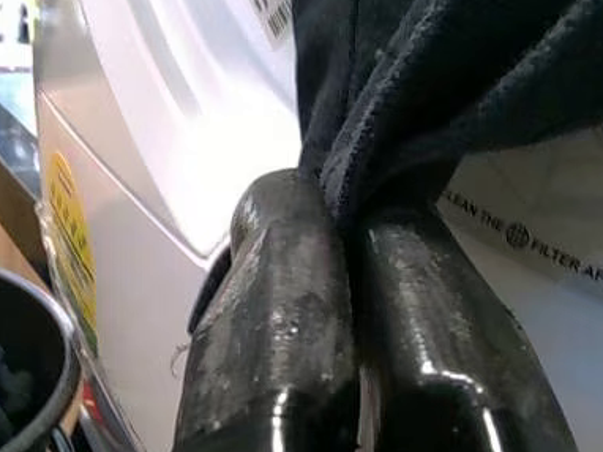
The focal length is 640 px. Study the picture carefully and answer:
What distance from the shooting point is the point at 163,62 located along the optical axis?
182 mm

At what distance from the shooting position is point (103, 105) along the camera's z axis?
19.6cm

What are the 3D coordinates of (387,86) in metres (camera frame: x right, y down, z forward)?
(0.010, -0.016, 0.071)

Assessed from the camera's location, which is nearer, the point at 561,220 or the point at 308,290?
the point at 308,290

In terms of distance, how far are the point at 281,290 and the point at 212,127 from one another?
4.43 inches

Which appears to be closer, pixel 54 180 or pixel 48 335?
pixel 54 180

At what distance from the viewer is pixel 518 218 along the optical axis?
0.371ft

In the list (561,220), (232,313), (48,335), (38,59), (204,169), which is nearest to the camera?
(232,313)

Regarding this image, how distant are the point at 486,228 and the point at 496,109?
5.0 cm

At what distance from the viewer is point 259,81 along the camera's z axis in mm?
165

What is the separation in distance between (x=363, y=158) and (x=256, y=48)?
0.10 meters

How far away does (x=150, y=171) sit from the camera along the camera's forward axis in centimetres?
17.6

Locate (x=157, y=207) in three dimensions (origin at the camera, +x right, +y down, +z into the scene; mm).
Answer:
(-41, -5, 176)

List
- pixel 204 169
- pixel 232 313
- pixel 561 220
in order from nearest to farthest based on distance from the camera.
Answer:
1. pixel 232 313
2. pixel 561 220
3. pixel 204 169

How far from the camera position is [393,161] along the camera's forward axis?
0.252ft

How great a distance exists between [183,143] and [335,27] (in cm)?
6.7

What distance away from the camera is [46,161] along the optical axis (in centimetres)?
26.2

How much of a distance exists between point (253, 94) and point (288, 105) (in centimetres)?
1.3

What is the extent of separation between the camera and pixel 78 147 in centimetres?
22.1

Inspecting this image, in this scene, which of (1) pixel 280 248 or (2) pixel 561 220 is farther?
(2) pixel 561 220

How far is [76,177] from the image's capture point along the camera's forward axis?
0.748 ft

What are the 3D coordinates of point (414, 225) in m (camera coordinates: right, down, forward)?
(0.013, 0.000, 0.075)

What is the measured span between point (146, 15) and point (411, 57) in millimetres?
141
